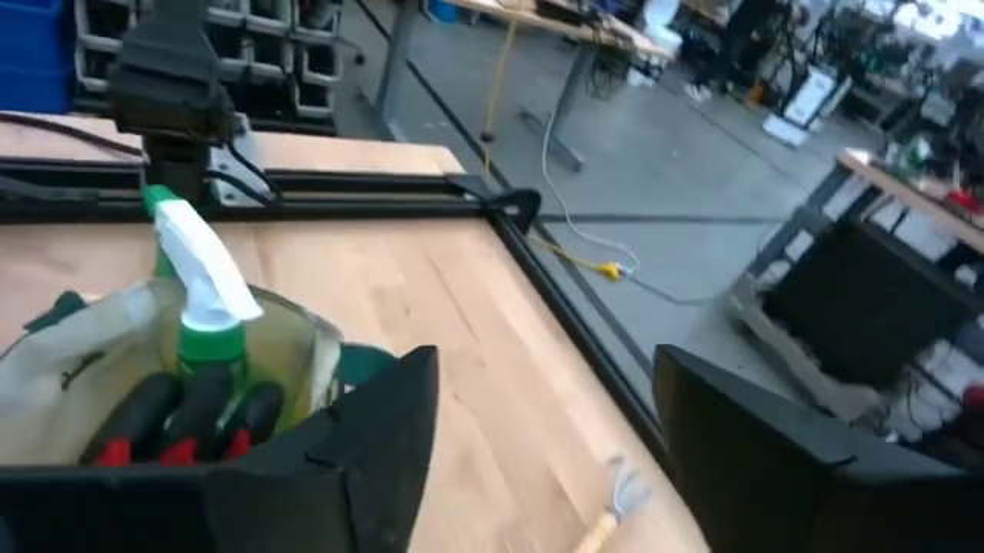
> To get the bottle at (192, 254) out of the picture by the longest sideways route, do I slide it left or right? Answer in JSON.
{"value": "right"}
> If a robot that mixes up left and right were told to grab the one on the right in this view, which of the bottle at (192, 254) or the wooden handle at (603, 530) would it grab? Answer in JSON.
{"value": "the bottle"}
